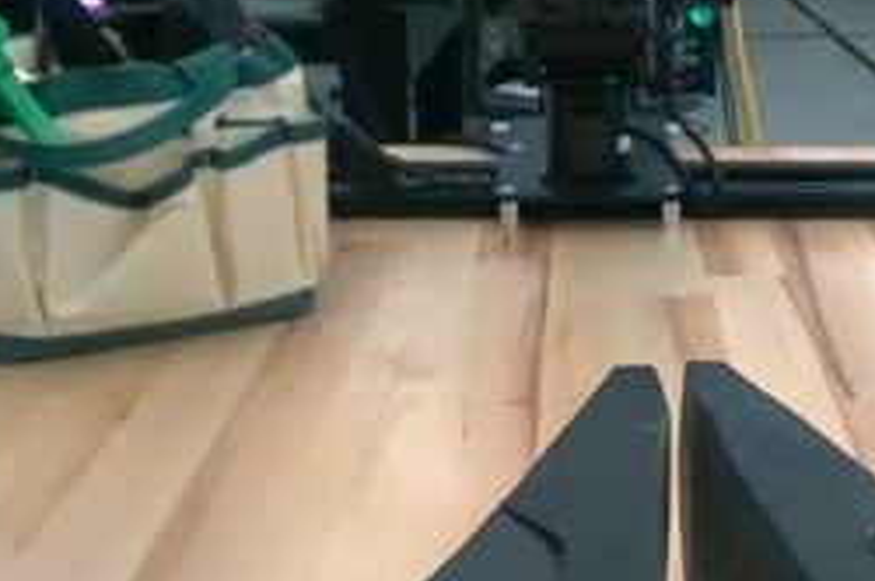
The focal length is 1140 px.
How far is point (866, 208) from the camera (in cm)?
75.9
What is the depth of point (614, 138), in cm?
75.3
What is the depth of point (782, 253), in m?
0.698
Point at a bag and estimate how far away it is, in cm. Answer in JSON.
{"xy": [110, 239], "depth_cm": 53.3}
